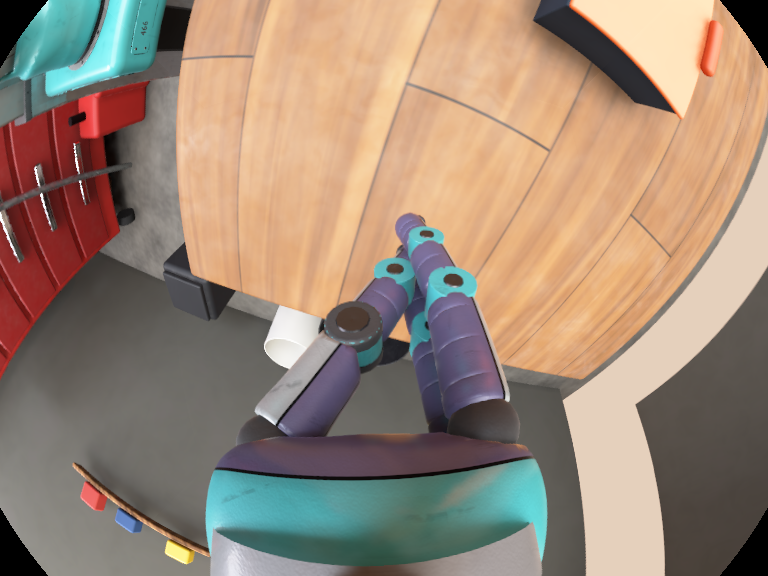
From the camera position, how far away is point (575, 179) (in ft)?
0.65

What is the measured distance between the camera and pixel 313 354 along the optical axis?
6.7cm

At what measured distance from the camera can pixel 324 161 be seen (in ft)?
0.72

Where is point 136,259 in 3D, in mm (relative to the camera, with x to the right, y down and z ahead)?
(-2029, -234, 1510)

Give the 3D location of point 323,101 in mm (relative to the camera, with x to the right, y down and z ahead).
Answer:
(-51, -158, 184)

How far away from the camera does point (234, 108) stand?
18.5 cm

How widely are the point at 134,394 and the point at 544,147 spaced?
1977 mm

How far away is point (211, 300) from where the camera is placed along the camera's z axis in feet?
3.85

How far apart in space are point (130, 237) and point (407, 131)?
2306mm

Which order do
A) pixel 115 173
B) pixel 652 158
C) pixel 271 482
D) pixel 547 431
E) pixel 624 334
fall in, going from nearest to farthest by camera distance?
1. pixel 271 482
2. pixel 652 158
3. pixel 624 334
4. pixel 115 173
5. pixel 547 431

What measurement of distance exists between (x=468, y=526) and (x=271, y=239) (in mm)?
306

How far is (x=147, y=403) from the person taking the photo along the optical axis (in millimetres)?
1011

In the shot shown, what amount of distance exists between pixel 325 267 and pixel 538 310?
0.28 meters

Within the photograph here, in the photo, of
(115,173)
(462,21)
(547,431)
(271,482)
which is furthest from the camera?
(547,431)

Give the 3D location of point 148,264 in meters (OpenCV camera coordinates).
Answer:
(-1.871, -0.187, 1.530)

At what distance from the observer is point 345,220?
0.854 feet

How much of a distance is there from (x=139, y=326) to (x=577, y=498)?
3562 mm

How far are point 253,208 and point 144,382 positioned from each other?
1685mm

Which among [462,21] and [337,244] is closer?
[462,21]

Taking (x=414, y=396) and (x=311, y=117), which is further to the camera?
(x=414, y=396)

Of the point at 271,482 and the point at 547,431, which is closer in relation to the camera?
the point at 271,482

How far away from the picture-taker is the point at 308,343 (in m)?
1.37

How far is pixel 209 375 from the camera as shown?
131.4cm
